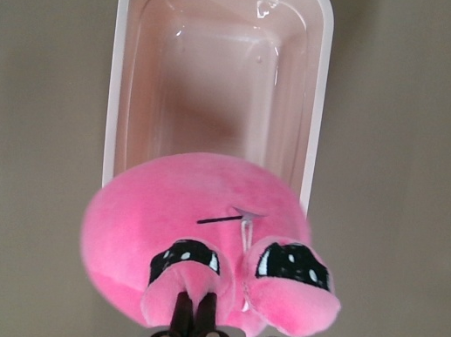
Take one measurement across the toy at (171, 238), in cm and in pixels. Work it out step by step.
Real size ≈ 14.8 cm
Edge pixels: (83, 227), (319, 257)
Size in the image = sqrt((319 - 83)^2 + (257 - 227)^2) = 238 px
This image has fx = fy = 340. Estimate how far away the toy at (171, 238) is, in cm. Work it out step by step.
Distance from the camera = focal length * real size / size in the image = 340 * 14.8 / 238 = 21.1 cm
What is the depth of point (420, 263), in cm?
55.1
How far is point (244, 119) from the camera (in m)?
0.51
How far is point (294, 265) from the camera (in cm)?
17.3
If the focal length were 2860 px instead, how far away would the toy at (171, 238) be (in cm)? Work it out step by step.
Distance from the camera = focal length * real size / size in the image = 2860 * 14.8 / 238 = 177.8 cm
